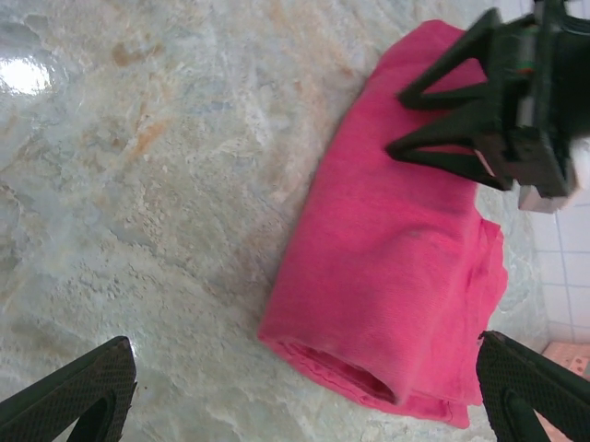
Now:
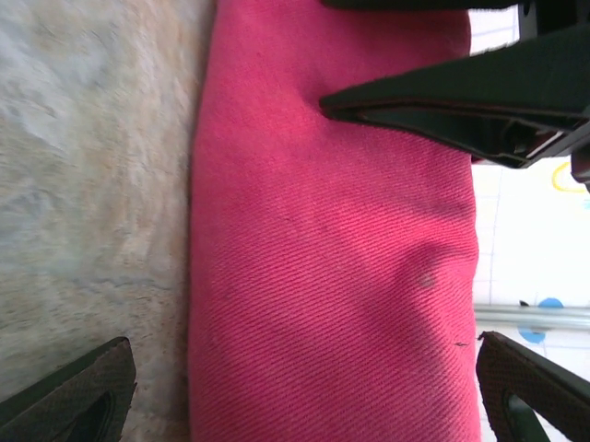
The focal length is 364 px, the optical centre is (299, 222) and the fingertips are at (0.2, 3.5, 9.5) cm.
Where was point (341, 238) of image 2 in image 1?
[371, 207]
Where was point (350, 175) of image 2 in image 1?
[389, 183]
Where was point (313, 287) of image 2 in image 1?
[347, 222]
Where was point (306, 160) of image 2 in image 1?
[368, 174]
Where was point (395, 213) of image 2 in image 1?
[408, 204]
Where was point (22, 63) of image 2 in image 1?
[262, 119]
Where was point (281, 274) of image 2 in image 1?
[334, 215]
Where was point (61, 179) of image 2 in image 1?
[261, 157]
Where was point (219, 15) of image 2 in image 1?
[346, 115]
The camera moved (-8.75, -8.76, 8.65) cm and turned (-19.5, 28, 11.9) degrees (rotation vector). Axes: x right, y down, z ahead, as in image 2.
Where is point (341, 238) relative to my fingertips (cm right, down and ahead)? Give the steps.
Match in image 1: (371, 207)
Lens distortion: small
With the camera's turn undone = (371, 207) rotated by (19.5, -28, -11.9) degrees = (167, 75)
Disparity in x = 167 - 341 = -174 px
Pixels from centre = 167 - 299 = -132 px
Depth = (focal length * move right - pixels from centre * move ahead) / disparity = (364 * (-8.75) - (-132) * 8.65) / (-174) = (-3185 - (-1141.8)) / (-174) = -2043.2 / (-174) = 11.7 cm
Right of the camera = (x - centre x) * depth / focal length = (341 - 299) * 11.7 / 364 = 1.3 cm
Down from the camera = (y - centre y) * depth / focal length = (238 - 222) * 11.7 / 364 = 0.5 cm
From the fingertips = (right, down, depth) - fingertips = (1.3, 0.5, 11.7) - (0.2, 3.5, 9.5) = (1.1, -3.0, 2.2) cm
Between the fingers? no
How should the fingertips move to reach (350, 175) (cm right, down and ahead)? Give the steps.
Match in image 1: (389, 183)
Lens distortion: small
With the camera's turn undone = (389, 183) rotated by (19.5, -28, -11.9) degrees = (181, 44)
Disparity in x = 181 - 350 = -169 px
Pixels from centre = 181 - 299 = -118 px
Depth = (focal length * move right - pixels from centre * move ahead) / disparity = (364 * (-8.75) - (-118) * 8.65) / (-169) = (-3185 - (-1020.7)) / (-169) = -2164.3 / (-169) = 12.8 cm
Right of the camera = (x - centre x) * depth / focal length = (350 - 299) * 12.8 / 364 = 1.8 cm
Down from the camera = (y - centre y) * depth / focal length = (175 - 222) * 12.8 / 364 = -1.7 cm
From the fingertips = (right, down, depth) - fingertips = (1.8, -1.7, 12.8) - (0.2, 3.5, 9.5) = (1.6, -5.2, 3.3) cm
Between the fingers? no
